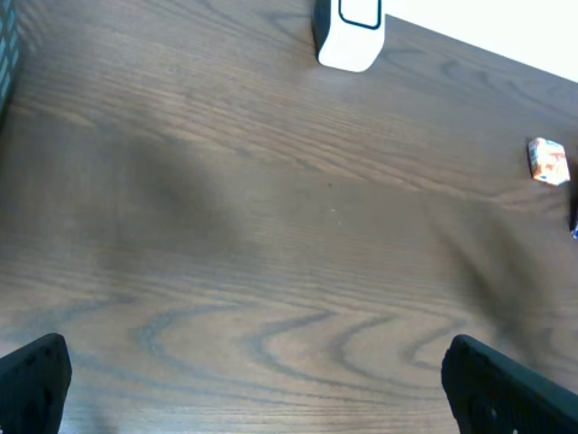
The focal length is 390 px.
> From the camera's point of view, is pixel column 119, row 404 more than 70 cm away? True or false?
false
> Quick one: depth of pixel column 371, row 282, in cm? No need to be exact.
49
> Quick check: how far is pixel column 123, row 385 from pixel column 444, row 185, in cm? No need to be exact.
51
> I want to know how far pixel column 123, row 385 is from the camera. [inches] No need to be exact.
13
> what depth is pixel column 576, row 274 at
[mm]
665
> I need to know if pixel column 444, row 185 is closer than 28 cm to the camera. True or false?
false
